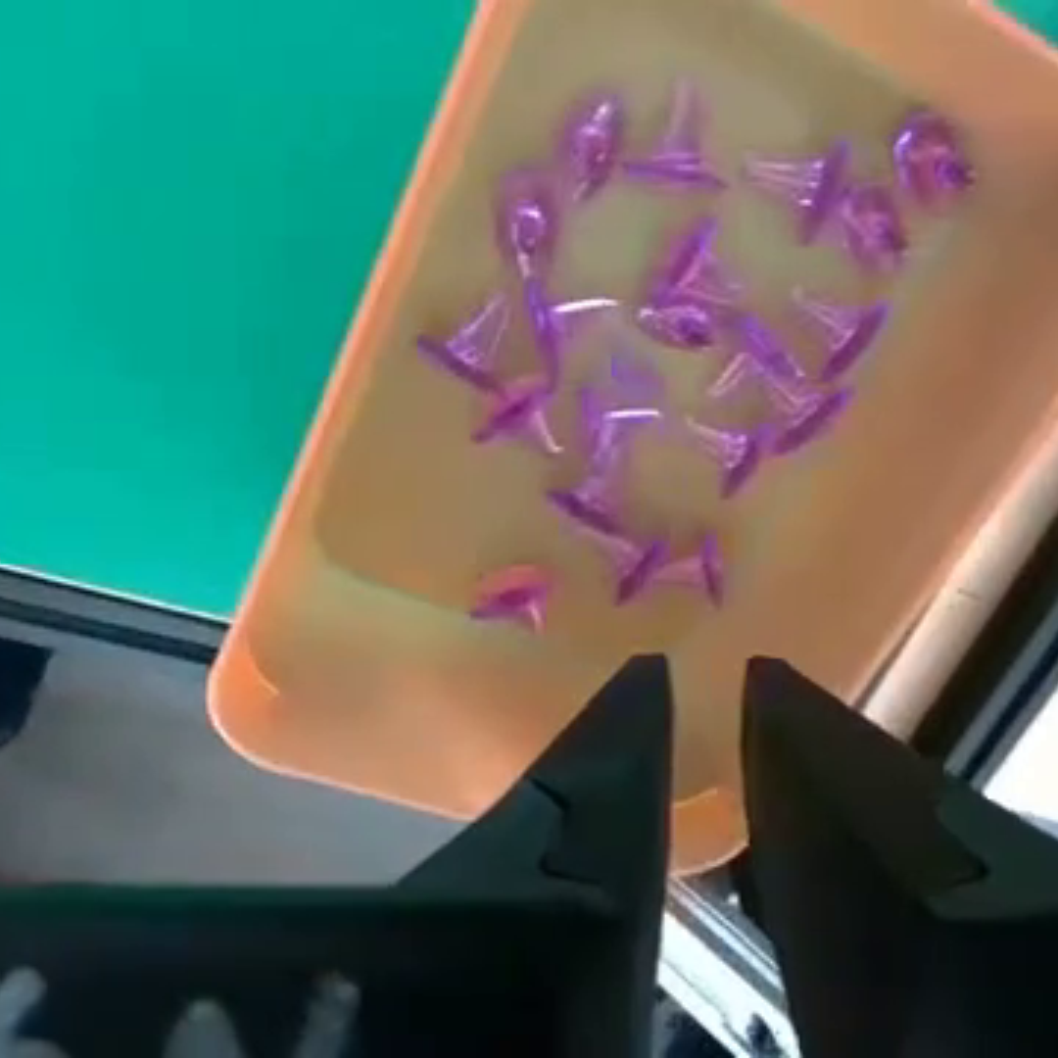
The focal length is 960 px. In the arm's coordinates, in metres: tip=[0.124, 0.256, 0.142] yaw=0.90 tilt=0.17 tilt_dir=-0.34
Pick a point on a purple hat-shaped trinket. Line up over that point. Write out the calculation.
Purple hat-shaped trinket: pixel (595, 121)
Where the gripper would land: (626, 317)
Offset right in the picture: about -0.006 m
Offset up in the picture: about 0.043 m
Picture right, in the arm's axes = (cos(yaw), sin(yaw)) = (cos(0.90), sin(0.90)) = (0.622, 0.783)
Picture up, in the arm's axes = (-sin(yaw), cos(yaw)) = (-0.783, 0.622)
Move = offset right * picture right + offset up * picture up = -0.006 * (0.622, 0.783) + 0.043 * (-0.783, 0.622) = (-0.037, 0.022) m
New position = tip + move = (0.124, 0.256) + (-0.037, 0.022) = (0.087, 0.278) m
Distance to move = sqrt((-0.037)^2 + 0.022^2) = 0.043 m
Lined up before moving (within 0.02 m)? 0.043 >= 0.02, so no
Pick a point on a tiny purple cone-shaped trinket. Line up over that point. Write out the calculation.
Tiny purple cone-shaped trinket: pixel (803, 180)
Where the gripper would land: (626, 317)
Offset right in the picture: about 0.042 m
Offset up in the picture: about 0.031 m
Picture right, in the arm's axes = (cos(yaw), sin(yaw)) = (cos(0.90), sin(0.90)) = (0.622, 0.783)
Picture up, in the arm's axes = (-sin(yaw), cos(yaw)) = (-0.783, 0.622)
Move = offset right * picture right + offset up * picture up = 0.042 * (0.622, 0.783) + 0.031 * (-0.783, 0.622) = (0.002, 0.052) m
New position = tip + move = (0.124, 0.256) + (0.002, 0.052) = (0.126, 0.308) m
Distance to move = sqrt(0.002^2 + 0.052^2) = 0.052 m
Lined up before moving (within 0.02 m)? 0.052 >= 0.02, so no
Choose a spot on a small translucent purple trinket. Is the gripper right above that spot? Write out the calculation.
Small translucent purple trinket: pixel (850, 324)
Where the gripper would land: (626, 317)
Offset right in the picture: about 0.057 m
Offset up in the picture: about -0.004 m
Picture right, in the arm's axes = (cos(yaw), sin(yaw)) = (cos(0.90), sin(0.90)) = (0.622, 0.783)
Picture up, in the arm's axes = (-sin(yaw), cos(yaw)) = (-0.783, 0.622)
Move = offset right * picture right + offset up * picture up = 0.057 * (0.622, 0.783) + (-0.004) * (-0.783, 0.622) = (0.039, 0.042) m
New position = tip + move = (0.124, 0.256) + (0.039, 0.042) = (0.163, 0.298) m
Distance to move = sqrt(0.039^2 + 0.042^2) = 0.057 m
Lined up (within 0.02 m)? 0.057 >= 0.02, so no
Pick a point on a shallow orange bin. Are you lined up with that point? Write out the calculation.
Shallow orange bin: pixel (392, 700)
Where the gripper would land: (626, 317)
Offset right in the picture: about -0.061 m
Offset up in the picture: about -0.088 m
Picture right, in the arm's axes = (cos(yaw), sin(yaw)) = (cos(0.90), sin(0.90)) = (0.622, 0.783)
Picture up, in the arm's axes = (-sin(yaw), cos(yaw)) = (-0.783, 0.622)
Move = offset right * picture right + offset up * picture up = -0.061 * (0.622, 0.783) + (-0.088) * (-0.783, 0.622) = (0.031, -0.102) m
New position = tip + move = (0.124, 0.256) + (0.031, -0.102) = (0.155, 0.154) m
Distance to move = sqrt(0.031^2 + (-0.102)^2) = 0.107 m
Lined up (within 0.02 m)? 0.107 >= 0.02, so no
